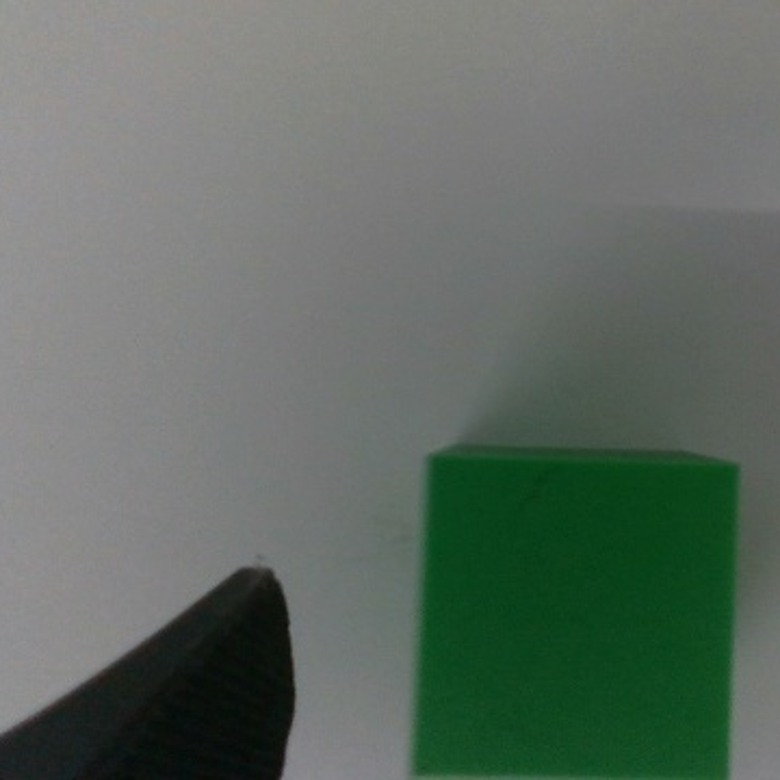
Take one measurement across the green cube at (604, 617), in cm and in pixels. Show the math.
Actual size ≈ 5.0 cm
Edges: (419, 610), (733, 622)
Apparent size = sqrt((733 - 419)^2 + (622 - 610)^2) = 314 px
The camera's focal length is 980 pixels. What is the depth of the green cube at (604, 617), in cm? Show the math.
Depth = focal length * actual size / apparent size = 980 * 5.0 / 314 = 15.6 cm
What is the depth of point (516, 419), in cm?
19.4
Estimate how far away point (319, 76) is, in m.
0.189
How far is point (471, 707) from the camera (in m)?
0.153
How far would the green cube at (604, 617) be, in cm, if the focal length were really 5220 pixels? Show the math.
Depth = focal length * actual size / apparent size = 5220 * 5.0 / 314 = 83.1 cm
